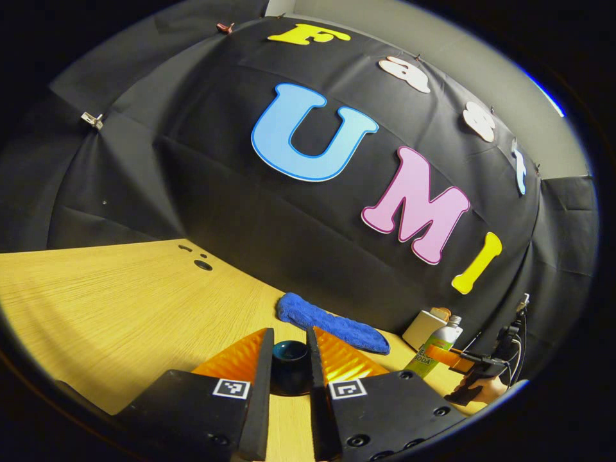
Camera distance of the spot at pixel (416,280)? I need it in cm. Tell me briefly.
59.9 centimetres, roughly.
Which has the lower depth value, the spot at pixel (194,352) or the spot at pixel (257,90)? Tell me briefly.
Closer: the spot at pixel (194,352)
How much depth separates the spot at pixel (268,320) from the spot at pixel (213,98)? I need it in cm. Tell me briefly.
Just about 9.1 centimetres.
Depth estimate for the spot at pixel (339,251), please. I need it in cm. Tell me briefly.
That's 58.3 centimetres.
